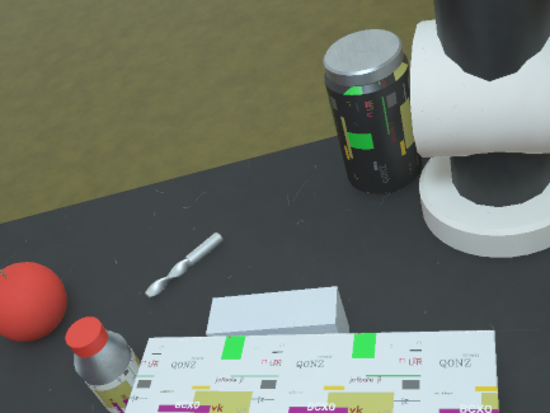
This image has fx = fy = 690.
point 454,156 distance from lens: 0.60 meters
nearest to cam (the jar at 372,109|the bottle at 104,362): the bottle
measured distance the bottle at 104,362 to point 497,5: 0.38 meters
point 365,388 depth (from camera): 0.46 meters
point 220,350 vs point 365,45 nearer camera: point 220,350
d(point 454,156, the jar at 372,109): 0.08 meters
point 365,388–point 365,45 distance: 0.32 meters
